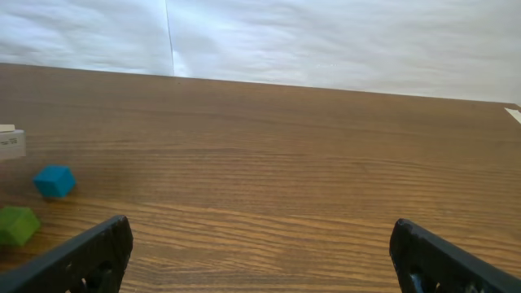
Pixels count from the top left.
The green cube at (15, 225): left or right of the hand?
Pretty sure it's left.
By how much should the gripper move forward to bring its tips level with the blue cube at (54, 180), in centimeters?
Around 17.5 centimeters forward.
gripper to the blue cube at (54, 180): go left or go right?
My answer: left.
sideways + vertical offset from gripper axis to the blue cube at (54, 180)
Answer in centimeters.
Move 24.0 centimeters left and 10.3 centimeters down.
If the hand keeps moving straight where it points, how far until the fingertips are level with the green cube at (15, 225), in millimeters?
Around 113 millimeters to go.
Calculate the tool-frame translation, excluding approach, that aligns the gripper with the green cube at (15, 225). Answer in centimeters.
You'd move 23.8 centimeters left and 11.3 centimeters down.
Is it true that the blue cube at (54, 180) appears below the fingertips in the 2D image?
No.
